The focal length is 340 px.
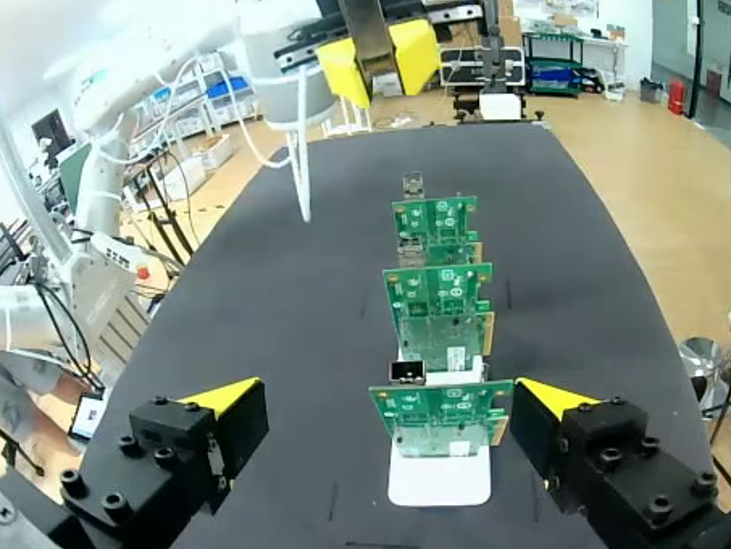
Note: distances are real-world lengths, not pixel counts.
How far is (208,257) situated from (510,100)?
7.745 ft

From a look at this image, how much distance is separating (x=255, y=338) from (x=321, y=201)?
0.943 feet

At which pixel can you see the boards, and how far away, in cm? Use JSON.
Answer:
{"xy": [438, 420], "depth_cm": 17.0}

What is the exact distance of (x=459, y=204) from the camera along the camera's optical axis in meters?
0.244

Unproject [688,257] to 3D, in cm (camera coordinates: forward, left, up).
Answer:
(111.7, -158.5, 7.2)

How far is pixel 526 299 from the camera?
33.9 centimetres

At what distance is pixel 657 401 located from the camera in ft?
0.685

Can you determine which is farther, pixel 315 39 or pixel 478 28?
pixel 478 28

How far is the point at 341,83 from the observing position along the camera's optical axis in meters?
0.125

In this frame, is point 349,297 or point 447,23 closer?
point 447,23

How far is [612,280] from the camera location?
323mm

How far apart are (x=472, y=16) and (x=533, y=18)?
4.172 meters

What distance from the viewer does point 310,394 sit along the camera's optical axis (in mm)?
315

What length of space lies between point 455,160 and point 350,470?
21.26 inches

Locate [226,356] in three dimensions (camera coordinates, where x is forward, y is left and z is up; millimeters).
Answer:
(374, 166, -96)

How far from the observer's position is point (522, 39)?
2639 mm

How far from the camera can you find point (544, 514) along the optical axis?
0.183 meters

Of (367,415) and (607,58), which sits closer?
(367,415)
